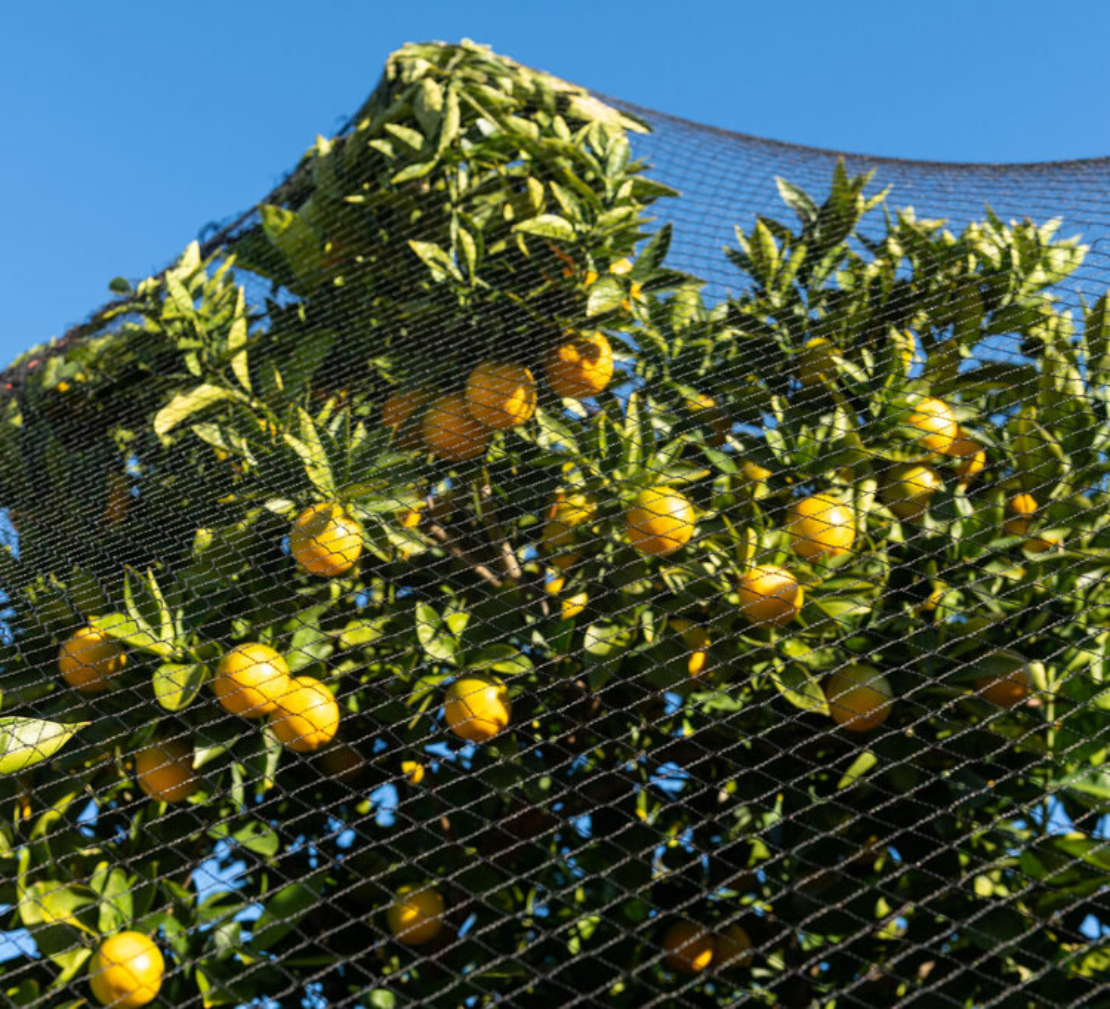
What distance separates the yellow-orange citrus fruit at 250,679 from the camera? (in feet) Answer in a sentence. The z-distance from the camera to the yellow-orange citrus fruit at 250,679 is 4.9 feet.
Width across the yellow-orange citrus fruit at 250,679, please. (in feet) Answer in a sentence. Edge to edge, the yellow-orange citrus fruit at 250,679 spans 0.2 feet.
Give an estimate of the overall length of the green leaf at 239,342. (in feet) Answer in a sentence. Judging from the image, the green leaf at 239,342 is about 0.4 feet long.
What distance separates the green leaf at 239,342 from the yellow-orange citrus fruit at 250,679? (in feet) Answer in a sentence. The vector from the green leaf at 239,342 to the yellow-orange citrus fruit at 250,679 has a length of 1.6 feet.
